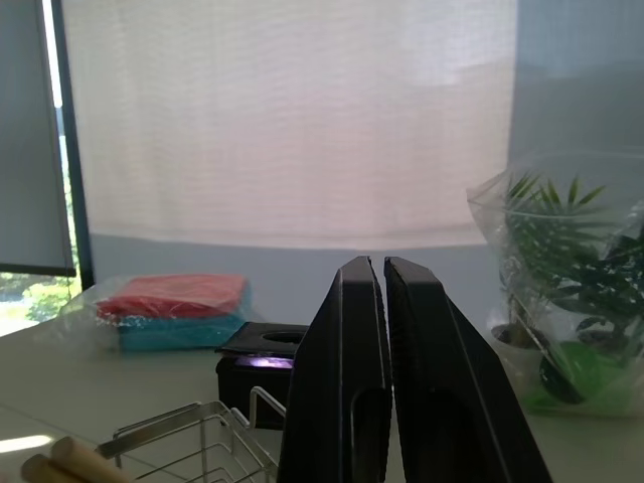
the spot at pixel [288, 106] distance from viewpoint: 84.6 cm
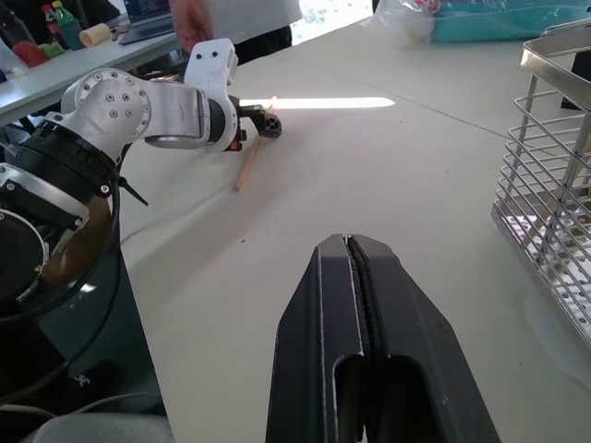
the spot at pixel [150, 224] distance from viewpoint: 38.4 cm
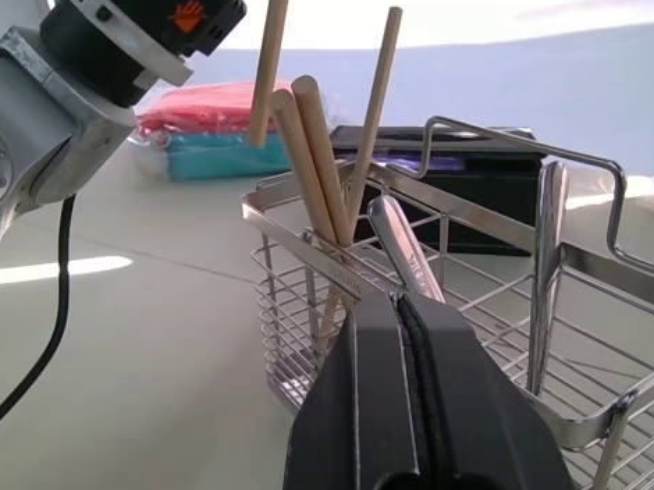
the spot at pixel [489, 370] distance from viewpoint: 6.9 cm
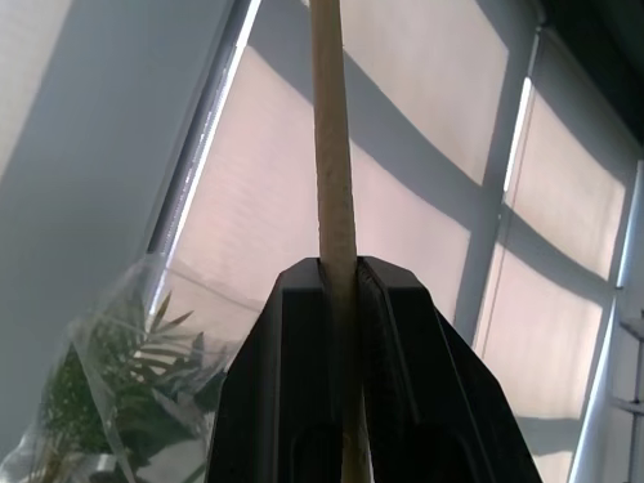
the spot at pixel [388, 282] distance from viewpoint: 8.1 cm
